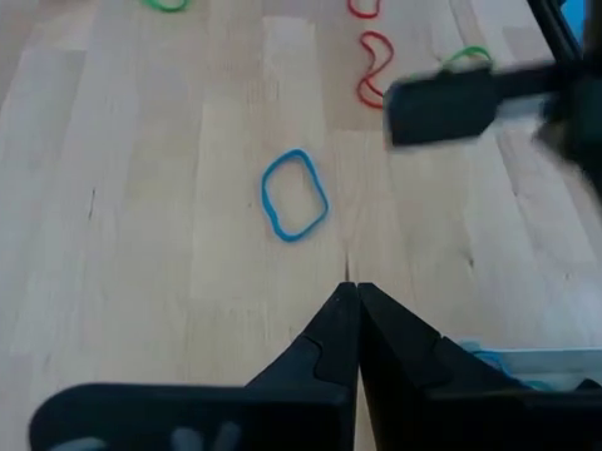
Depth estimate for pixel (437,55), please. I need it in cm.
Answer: 36.9 centimetres
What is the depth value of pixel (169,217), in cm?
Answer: 26.4 centimetres
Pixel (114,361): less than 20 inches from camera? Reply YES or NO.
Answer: YES
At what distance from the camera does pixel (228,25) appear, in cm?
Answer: 35.6 centimetres
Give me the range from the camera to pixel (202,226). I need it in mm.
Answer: 264 millimetres
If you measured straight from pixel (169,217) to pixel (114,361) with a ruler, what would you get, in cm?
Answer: 9.2 centimetres
